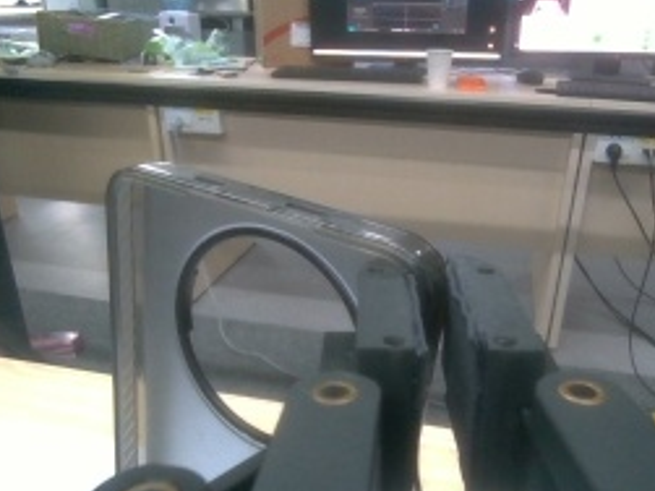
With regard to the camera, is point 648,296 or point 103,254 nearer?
point 648,296

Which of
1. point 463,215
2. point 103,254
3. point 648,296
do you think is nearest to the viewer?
point 463,215

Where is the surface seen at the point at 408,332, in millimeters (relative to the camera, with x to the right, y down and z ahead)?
(12, 13, 81)

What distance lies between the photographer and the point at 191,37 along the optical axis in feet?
6.532

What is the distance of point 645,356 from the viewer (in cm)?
158.7

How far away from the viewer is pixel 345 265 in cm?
12.5

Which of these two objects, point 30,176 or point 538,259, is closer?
point 538,259

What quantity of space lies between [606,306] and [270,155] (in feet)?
3.951

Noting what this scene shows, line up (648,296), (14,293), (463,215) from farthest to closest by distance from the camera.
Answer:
(648,296) > (463,215) > (14,293)

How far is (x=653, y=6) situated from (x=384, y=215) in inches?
37.58

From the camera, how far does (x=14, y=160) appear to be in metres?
1.920

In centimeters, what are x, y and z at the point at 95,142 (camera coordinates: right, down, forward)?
(-70.5, -31.4, 180.2)

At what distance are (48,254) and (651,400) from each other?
221.1cm

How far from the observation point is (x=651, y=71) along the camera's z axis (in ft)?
5.257

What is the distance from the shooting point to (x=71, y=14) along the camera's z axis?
1.818 meters

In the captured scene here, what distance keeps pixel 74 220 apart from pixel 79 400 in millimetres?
2386

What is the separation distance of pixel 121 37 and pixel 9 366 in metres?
1.490

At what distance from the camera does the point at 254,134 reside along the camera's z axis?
165.2 cm

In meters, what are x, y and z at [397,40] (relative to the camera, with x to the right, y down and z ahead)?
(0.219, -0.628, 1.745)

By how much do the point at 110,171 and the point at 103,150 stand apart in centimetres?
6.7

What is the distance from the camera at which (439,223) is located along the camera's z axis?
1642 millimetres

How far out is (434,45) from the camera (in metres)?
1.724

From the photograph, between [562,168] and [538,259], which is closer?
[562,168]
